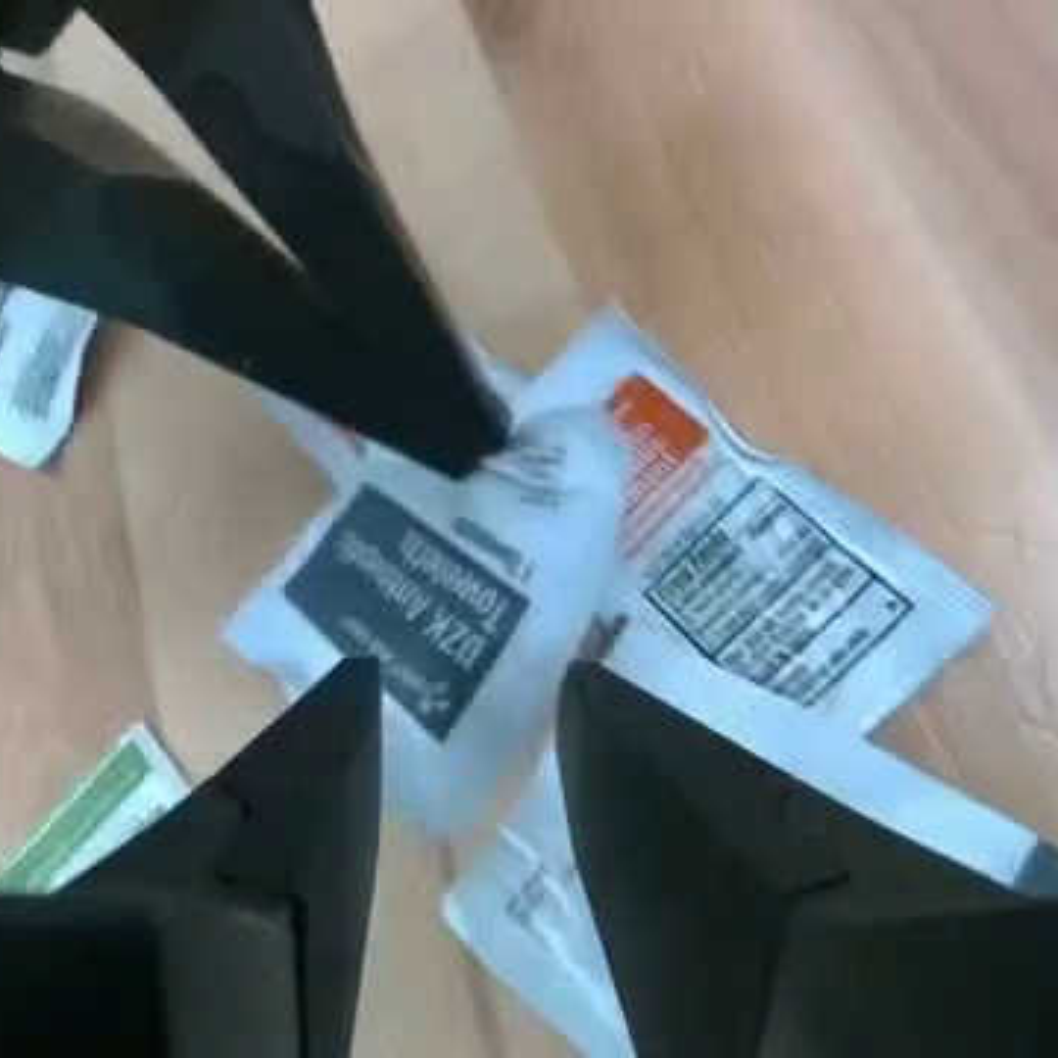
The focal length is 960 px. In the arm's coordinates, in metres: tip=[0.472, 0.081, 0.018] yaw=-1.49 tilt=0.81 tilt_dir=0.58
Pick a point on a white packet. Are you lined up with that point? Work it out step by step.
White packet: pixel (794, 592)
Going straight down, the gripper lands at: (543, 718)
Error right in the image ≈ 0.033 m
Error up in the image ≈ 0.013 m
Image right, in the arm's axes = (cos(yaw), sin(yaw)) = (cos(-1.49), sin(-1.49)) = (0.081, -0.997)
Image up, in the arm's axes = (-sin(yaw), cos(yaw)) = (0.997, 0.081)
Move = error right * image right + error up * image up = 0.033 * (0.081, -0.997) + 0.013 * (0.997, 0.081) = (0.016, -0.032) m
Goal = tip + move = (0.472, 0.081) + (0.016, -0.032) = (0.488, 0.049) m
Distance to move = sqrt(0.016^2 + (-0.032)^2) = 0.036 m
Lined up (within 0.02 m)? 0.036 >= 0.02, so no
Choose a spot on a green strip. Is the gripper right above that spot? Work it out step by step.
Green strip: pixel (101, 794)
Going straight down, the gripper lands at: (543, 718)
Error right in the image ≈ -0.076 m
Error up in the image ≈ -0.008 m
Image right, in the arm's axes = (cos(yaw), sin(yaw)) = (cos(-1.49), sin(-1.49)) = (0.081, -0.997)
Image up, in the arm's axes = (-sin(yaw), cos(yaw)) = (0.997, 0.081)
Move = error right * image right + error up * image up = -0.076 * (0.081, -0.997) + (-0.008) * (0.997, 0.081) = (-0.014, 0.075) m
Goal = tip + move = (0.472, 0.081) + (-0.014, 0.075) = (0.458, 0.156) m
Distance to move = sqrt((-0.014)^2 + 0.075^2) = 0.076 m
Lined up (within 0.02 m)? 0.076 >= 0.02, so no
